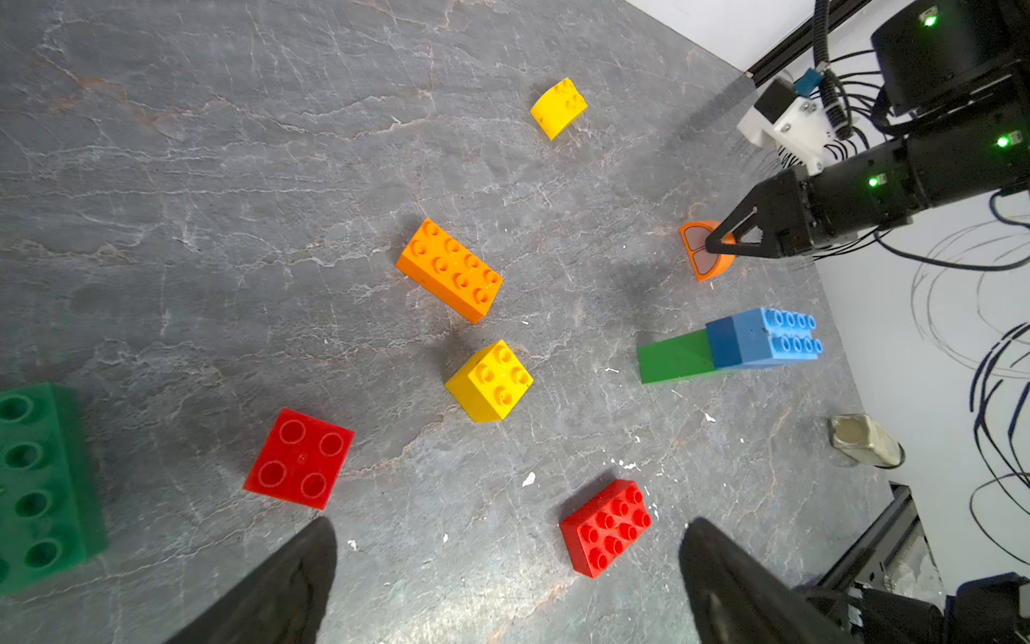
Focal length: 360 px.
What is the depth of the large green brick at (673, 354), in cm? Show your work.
Physical span ~ 3.1 cm
Edge pixels: (670, 339), (680, 378)
Span in the image = sqrt((680 - 670)**2 + (378 - 339)**2) = 40 px
Depth = focal length * physical span / span in the image = 360 * 3.1 / 40 = 27.9 cm
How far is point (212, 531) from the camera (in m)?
0.159
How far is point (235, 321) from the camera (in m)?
0.182
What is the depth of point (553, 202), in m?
0.320
